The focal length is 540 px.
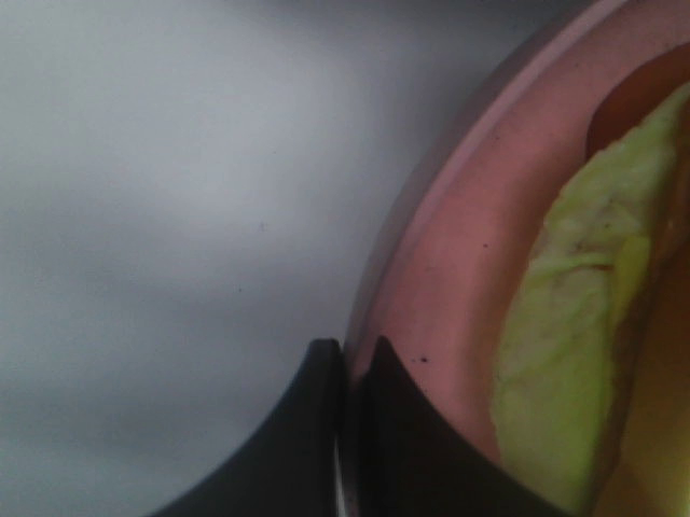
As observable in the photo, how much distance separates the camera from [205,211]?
20.8 cm

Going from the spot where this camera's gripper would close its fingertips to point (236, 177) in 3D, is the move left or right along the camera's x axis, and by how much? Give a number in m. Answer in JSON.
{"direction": "left", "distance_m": 0.042}

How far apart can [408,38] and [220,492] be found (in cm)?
19.5

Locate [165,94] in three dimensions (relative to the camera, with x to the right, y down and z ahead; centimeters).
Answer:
(-6.3, -5.1, 19.1)

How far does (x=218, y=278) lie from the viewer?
21.7 cm

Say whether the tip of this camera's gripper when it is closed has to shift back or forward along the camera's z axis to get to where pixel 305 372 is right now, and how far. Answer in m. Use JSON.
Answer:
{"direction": "back", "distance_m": 0.022}

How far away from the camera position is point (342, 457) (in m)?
0.103

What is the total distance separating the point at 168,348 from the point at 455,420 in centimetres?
12.9

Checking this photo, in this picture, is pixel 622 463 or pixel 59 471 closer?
pixel 622 463

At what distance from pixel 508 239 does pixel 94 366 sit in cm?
16.5

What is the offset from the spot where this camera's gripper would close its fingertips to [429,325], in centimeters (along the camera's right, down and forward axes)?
(1.9, -1.1, 0.4)

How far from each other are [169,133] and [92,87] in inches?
1.11

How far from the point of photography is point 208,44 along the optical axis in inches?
7.55

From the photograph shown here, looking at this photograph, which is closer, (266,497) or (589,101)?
(266,497)

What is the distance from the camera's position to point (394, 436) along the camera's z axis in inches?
3.08

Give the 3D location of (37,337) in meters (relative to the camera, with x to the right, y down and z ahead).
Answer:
(-0.112, 0.036, 0.197)

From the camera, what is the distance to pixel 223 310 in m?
0.222

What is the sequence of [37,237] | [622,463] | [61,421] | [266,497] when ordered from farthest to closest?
1. [61,421]
2. [37,237]
3. [622,463]
4. [266,497]

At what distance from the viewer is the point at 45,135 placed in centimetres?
18.1

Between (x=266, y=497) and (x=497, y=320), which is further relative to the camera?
(x=497, y=320)

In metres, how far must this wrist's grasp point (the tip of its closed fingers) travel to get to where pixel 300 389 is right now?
0.030

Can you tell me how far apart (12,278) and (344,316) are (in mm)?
130

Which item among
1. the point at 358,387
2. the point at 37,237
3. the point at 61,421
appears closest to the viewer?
the point at 358,387

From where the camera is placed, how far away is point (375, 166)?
23.0 cm

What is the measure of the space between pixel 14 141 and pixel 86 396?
9.9cm

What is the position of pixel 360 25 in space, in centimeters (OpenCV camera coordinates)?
(0.6, -8.3, 21.0)

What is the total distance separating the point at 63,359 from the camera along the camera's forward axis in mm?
203
